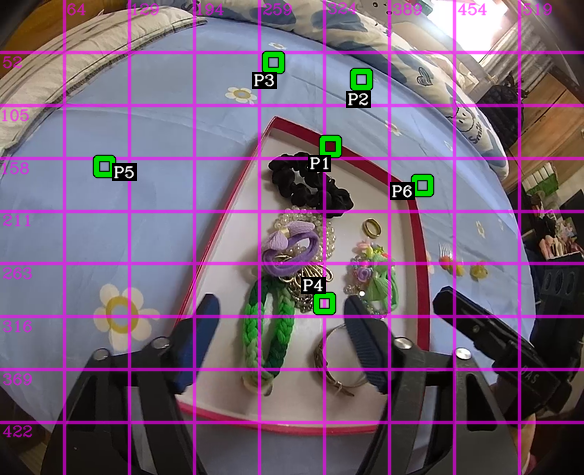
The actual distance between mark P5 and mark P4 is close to 242 millimeters.
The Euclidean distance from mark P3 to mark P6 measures 374 millimeters.
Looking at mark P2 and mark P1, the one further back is mark P2.
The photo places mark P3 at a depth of 351 millimeters.
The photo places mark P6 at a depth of 337 millimeters.
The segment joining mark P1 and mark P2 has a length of 426 millimeters.
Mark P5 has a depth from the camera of 160 millimeters.
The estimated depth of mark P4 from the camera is 181 millimeters.
